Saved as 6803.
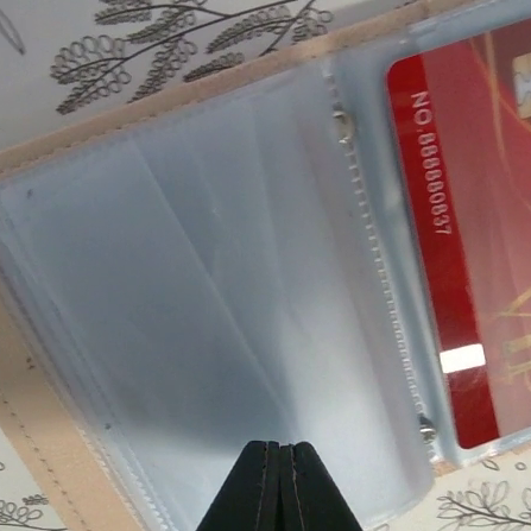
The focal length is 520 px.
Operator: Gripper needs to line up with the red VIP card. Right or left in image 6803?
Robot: right
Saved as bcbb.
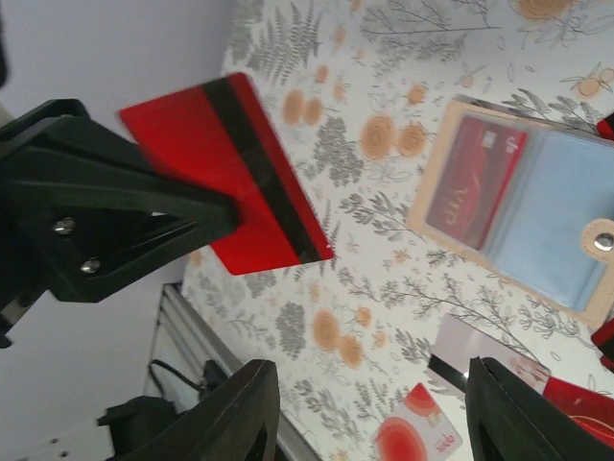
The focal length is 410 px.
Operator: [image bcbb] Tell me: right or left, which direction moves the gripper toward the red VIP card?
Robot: right
